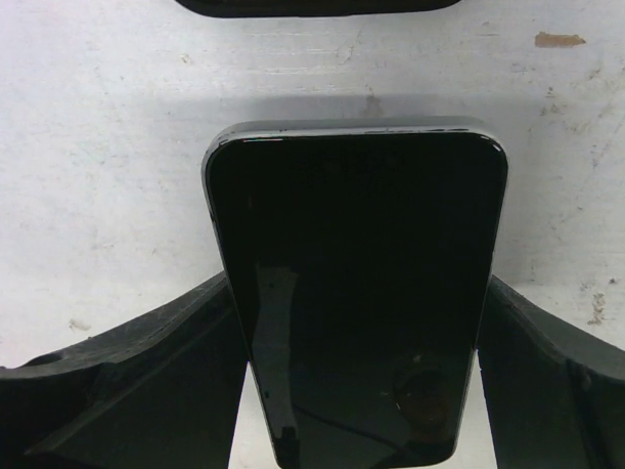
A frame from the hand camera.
fingertips → the phone at (354, 205):
48 mm.
